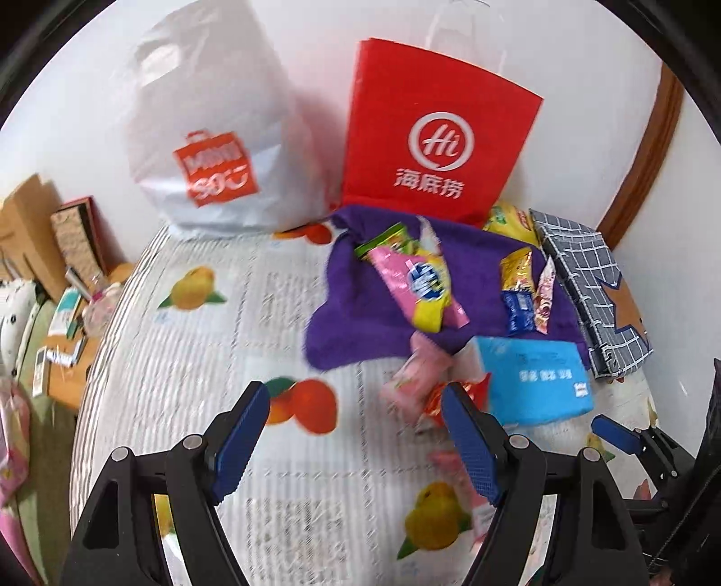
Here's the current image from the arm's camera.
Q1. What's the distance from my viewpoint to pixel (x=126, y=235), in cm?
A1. 46.2

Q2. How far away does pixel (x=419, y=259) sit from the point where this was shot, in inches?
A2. 10.2

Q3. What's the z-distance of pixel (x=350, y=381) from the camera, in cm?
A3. 25.2

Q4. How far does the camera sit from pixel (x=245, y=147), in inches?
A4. 9.4

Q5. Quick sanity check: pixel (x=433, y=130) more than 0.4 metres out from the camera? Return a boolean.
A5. False

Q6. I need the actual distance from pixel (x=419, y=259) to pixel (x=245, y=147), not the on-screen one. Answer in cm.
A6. 21.8

